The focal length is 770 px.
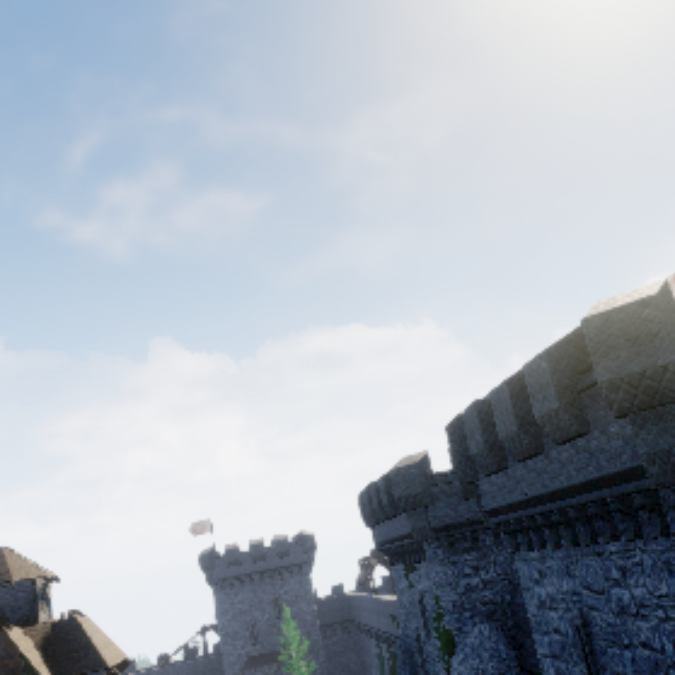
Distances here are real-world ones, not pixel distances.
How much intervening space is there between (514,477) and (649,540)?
5.38m

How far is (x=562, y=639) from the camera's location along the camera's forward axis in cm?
1941

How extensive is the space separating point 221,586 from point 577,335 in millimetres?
69784

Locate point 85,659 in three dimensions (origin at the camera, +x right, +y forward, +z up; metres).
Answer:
(-14.88, 46.20, -19.15)

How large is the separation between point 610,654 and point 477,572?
50.2 ft

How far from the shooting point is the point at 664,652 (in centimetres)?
1463

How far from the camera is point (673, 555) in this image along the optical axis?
13.8m

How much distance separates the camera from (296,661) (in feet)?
231

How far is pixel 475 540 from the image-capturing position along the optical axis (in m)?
32.1

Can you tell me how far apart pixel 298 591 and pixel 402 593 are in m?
43.3

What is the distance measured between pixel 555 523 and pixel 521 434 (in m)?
2.74

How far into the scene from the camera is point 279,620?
78367 mm

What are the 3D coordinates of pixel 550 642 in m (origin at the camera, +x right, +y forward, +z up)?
(5.59, 20.24, -7.99)

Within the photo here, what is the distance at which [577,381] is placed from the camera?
609 inches

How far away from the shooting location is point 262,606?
78.6m

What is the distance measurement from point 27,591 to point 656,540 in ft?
143

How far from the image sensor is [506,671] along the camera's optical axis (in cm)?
3029

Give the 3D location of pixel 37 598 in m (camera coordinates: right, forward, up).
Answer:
(-18.50, 48.15, -16.22)
